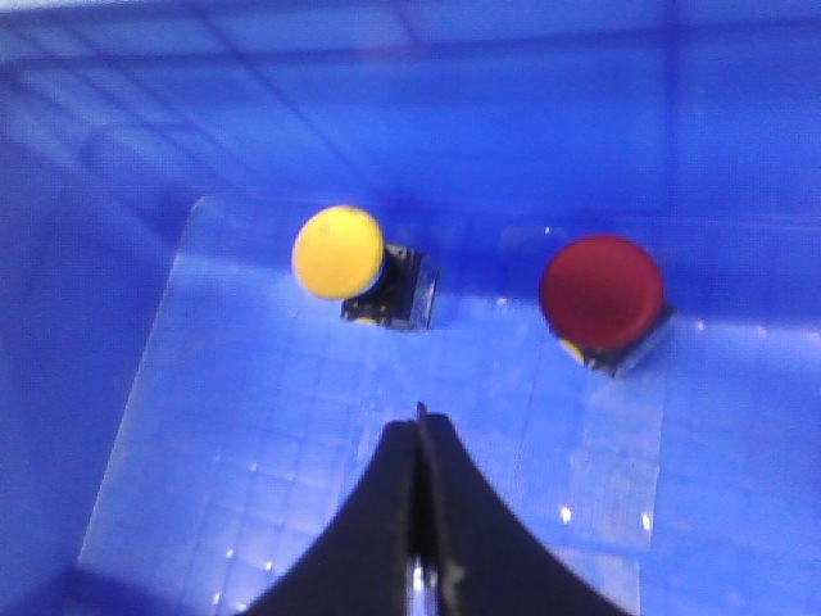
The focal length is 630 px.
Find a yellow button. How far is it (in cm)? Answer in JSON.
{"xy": [338, 256], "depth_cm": 24.7}
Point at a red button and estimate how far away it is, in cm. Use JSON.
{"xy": [603, 285], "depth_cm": 20.8}
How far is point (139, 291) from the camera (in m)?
0.356
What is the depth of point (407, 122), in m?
0.241
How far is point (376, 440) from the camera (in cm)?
30.4
